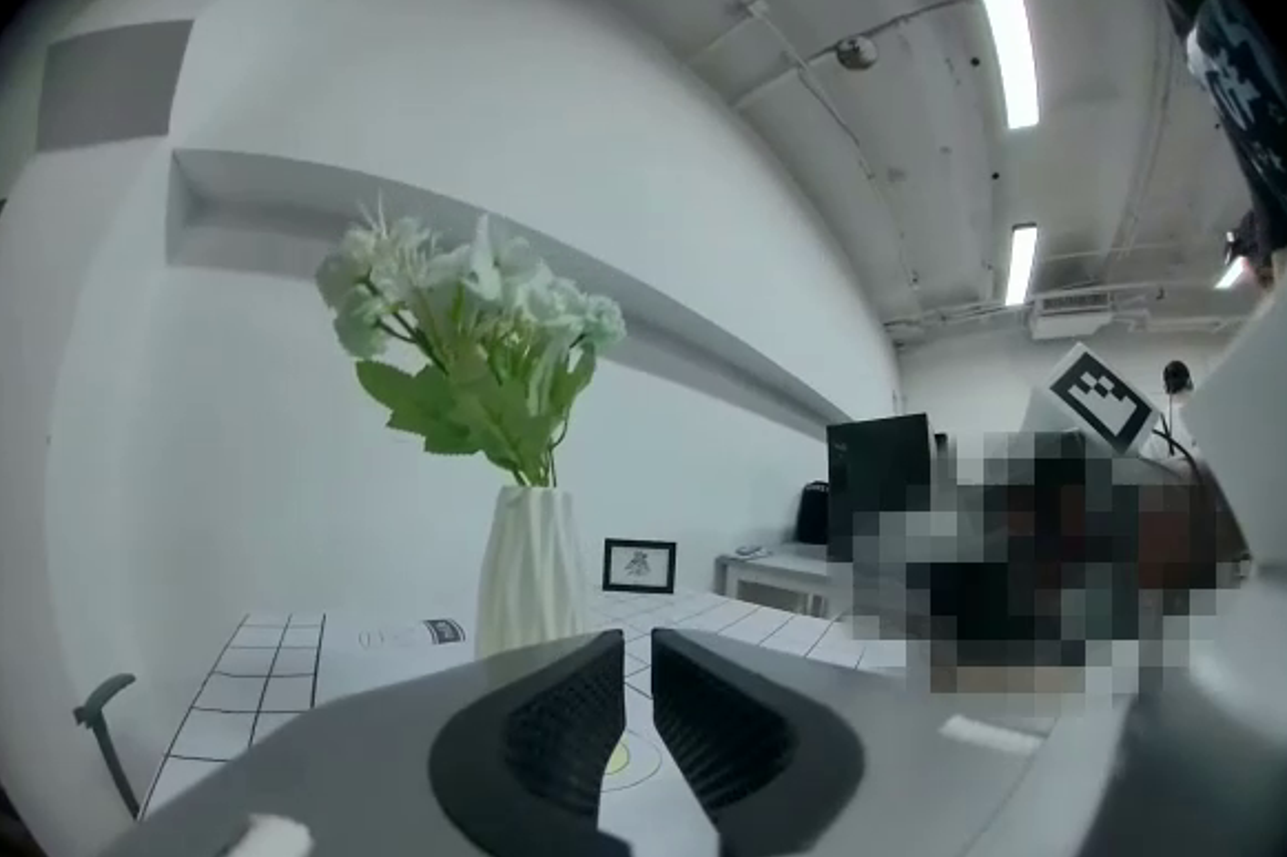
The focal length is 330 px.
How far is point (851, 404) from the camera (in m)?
1.897
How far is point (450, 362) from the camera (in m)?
0.139
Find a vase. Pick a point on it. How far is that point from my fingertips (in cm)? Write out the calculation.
Where the fingertips would meet: at (664, 627), depth ≈ 11.0 cm
Vase: at (530, 579), depth ≈ 16.9 cm
Ahead = object depth - fingertip depth = 16.9 - 11.0 = 5.9 cm
Right of the fingertips ≈ -6.7 cm
Down from the fingertips ≈ 0.3 cm
Distance = sqrt(ahead^2 + right^2 + down^2) = sqrt(5.9^2 + (-6.7)^2 + 0.3^2) = 8.9 cm
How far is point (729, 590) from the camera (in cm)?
115.8
